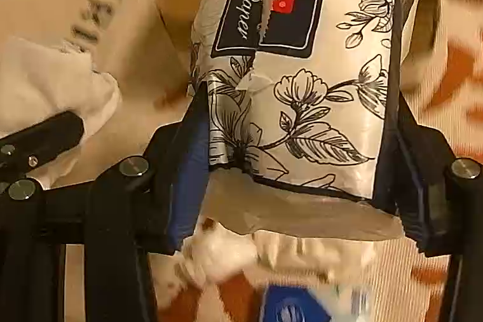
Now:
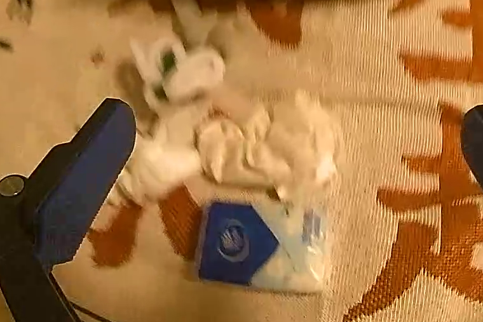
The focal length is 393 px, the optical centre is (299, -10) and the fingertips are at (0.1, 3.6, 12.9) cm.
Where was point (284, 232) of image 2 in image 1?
[335, 308]
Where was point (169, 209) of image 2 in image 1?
[228, 292]
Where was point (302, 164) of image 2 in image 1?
[349, 252]
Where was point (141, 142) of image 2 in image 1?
[202, 233]
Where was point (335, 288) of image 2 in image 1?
out of view
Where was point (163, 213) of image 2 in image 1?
[222, 295]
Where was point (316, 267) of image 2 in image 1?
out of view
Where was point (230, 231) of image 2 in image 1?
[288, 309]
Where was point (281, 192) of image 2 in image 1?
[331, 275]
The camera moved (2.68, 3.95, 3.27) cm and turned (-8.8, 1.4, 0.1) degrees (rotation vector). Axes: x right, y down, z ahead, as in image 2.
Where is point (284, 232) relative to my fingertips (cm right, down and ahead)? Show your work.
Same point in image 1: (335, 308)
Lens distortion: too large to triangulate
Depth by eye ~ 18.7 cm
Right of the camera ~ -0.8 cm
Down from the camera ~ 13.4 cm
From the fingertips = (right, down, depth) - fingertips = (-0.8, 13.4, 18.7) - (0.1, 3.6, 12.9) = (-0.9, 9.8, 5.8) cm
Would the fingertips close on that exact spot? no
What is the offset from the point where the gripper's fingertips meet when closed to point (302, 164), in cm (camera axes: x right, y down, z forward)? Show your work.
Same point in image 1: (349, 252)
Lens distortion: too large to triangulate
Depth by eye ~ 21.7 cm
Right of the camera ~ 0.2 cm
Down from the camera ~ 10.4 cm
From the fingertips = (right, down, depth) - fingertips = (0.2, 10.4, 21.7) - (0.1, 3.6, 12.9) = (0.1, 6.8, 8.8) cm
Would the fingertips close on that exact spot? no
